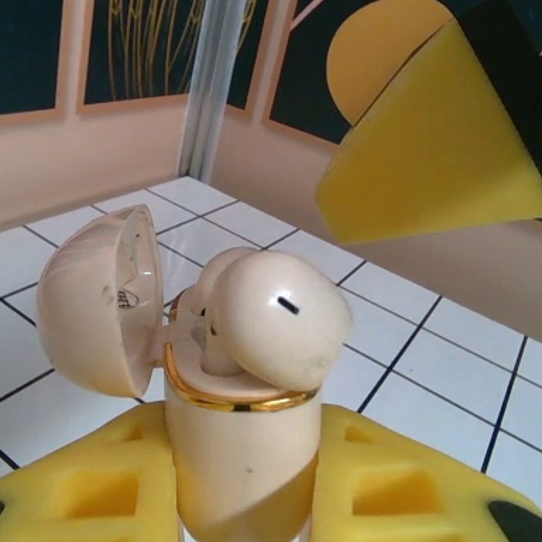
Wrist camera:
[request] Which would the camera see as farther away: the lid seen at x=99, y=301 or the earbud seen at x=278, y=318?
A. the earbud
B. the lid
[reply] B
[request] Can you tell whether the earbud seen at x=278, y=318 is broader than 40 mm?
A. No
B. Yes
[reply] A
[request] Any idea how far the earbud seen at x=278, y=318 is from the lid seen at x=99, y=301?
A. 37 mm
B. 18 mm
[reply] A
